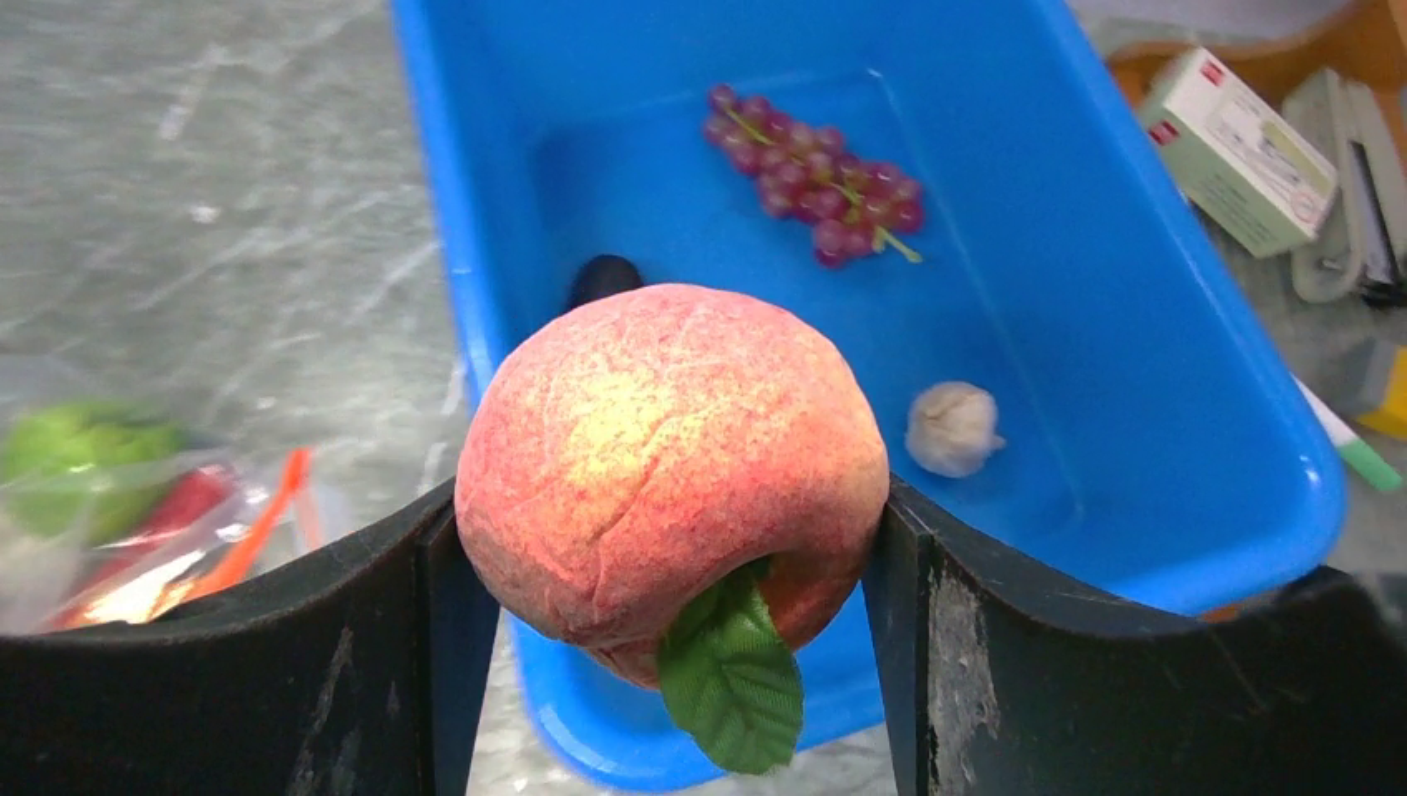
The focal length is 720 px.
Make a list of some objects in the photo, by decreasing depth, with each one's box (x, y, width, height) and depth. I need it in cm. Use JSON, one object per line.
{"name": "red grape bunch", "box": [704, 85, 220, 184], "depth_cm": 40.5}
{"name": "white cardboard box", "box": [1138, 48, 199, 209], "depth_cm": 38.6}
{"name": "green white marker", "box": [1296, 380, 108, 113], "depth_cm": 37.8}
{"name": "black round object", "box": [567, 254, 77, 56], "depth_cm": 37.7}
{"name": "garlic bulb", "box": [906, 381, 99, 97], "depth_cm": 35.3}
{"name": "clear plastic bag", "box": [0, 357, 348, 276], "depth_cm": 32.7}
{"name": "blue plastic bin", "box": [393, 0, 951, 791], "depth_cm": 32.1}
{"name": "green fruit", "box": [0, 401, 187, 145], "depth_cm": 31.5}

